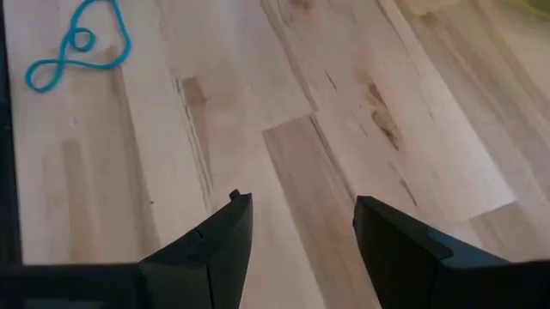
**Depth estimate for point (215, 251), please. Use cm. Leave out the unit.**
6.3

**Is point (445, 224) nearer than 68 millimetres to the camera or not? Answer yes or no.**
No

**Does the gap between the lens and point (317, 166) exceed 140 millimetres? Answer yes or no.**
Yes

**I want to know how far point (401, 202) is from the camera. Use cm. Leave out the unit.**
17.6

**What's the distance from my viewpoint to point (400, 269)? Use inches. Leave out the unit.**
2.8

